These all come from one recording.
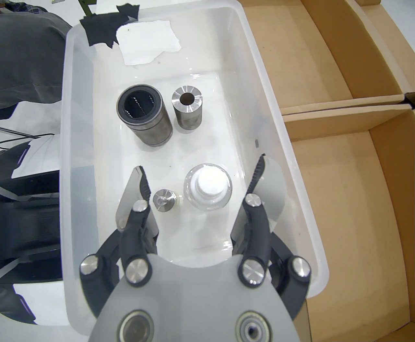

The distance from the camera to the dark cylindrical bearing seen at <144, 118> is 16.4 cm.
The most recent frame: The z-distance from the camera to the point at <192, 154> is 22.8 cm.
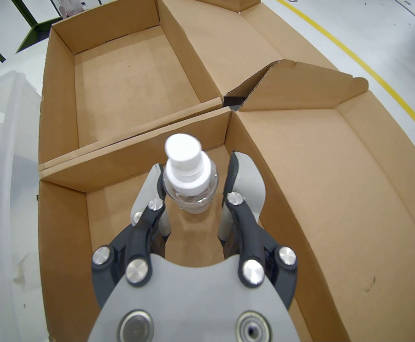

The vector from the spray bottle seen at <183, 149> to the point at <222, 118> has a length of 10.5 cm.
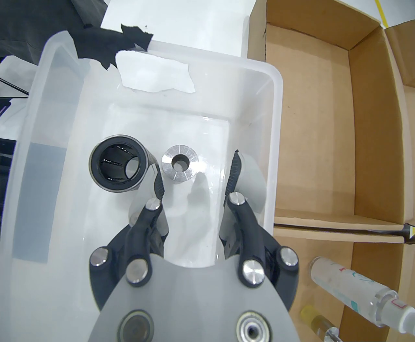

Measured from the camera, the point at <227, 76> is 14.2 cm away.
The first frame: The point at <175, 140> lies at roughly 23.2 cm from the camera.
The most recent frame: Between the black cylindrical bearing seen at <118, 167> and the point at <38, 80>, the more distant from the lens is the black cylindrical bearing seen at <118, 167>.
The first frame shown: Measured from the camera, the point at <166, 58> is 21.5 cm away.
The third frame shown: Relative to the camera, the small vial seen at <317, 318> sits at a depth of 18.7 cm.
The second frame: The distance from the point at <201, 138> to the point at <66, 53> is 34.3 cm.
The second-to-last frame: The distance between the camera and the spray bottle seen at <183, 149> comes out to 7.4 cm.
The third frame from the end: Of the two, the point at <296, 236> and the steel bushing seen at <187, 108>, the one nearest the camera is the point at <296, 236>.
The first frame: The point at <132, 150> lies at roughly 22.8 cm from the camera.
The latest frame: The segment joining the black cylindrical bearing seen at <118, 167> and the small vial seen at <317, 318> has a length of 32.7 cm.
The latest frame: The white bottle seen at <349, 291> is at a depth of 15.0 cm.
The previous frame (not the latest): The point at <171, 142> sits 7.4 cm from the camera.
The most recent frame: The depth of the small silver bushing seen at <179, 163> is 17.8 cm.
